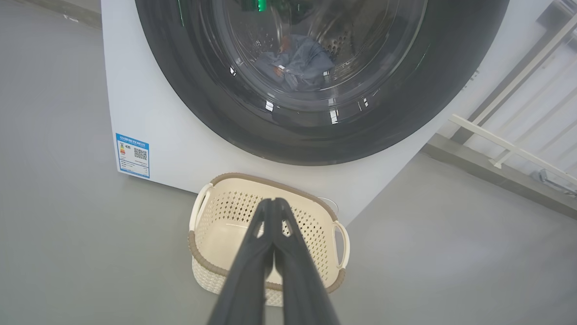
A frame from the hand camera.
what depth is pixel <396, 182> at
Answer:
42.6 inches
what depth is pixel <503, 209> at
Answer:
52.4 inches
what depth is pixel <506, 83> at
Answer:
52.8 inches
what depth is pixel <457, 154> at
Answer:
58.2 inches
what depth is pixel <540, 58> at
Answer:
47.9 inches
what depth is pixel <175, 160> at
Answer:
20.6 inches
